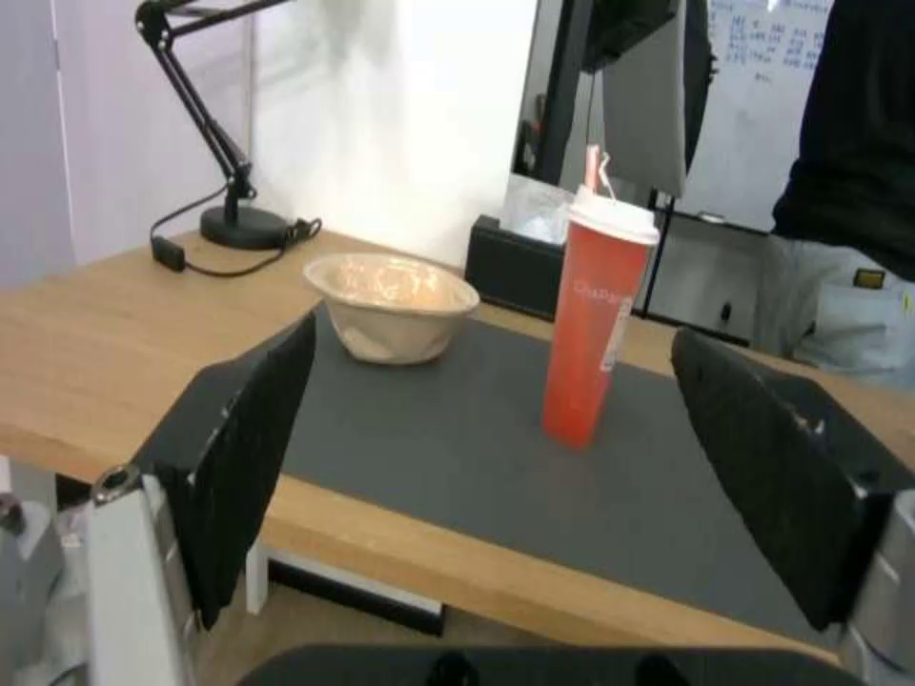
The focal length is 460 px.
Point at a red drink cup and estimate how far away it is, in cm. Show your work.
Location: (593, 323)
Endpoints: (559, 288), (631, 309)
Size in the image = sqrt((631 - 559)**2 + (309 - 288)**2) = 75 px
Real size ~ 6.8 cm
Depth = focal length * real size / size in the image = 460 * 6.8 / 75 = 41.7 cm
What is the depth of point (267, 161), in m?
0.970
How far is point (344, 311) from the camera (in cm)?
49.7
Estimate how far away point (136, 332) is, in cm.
49.5
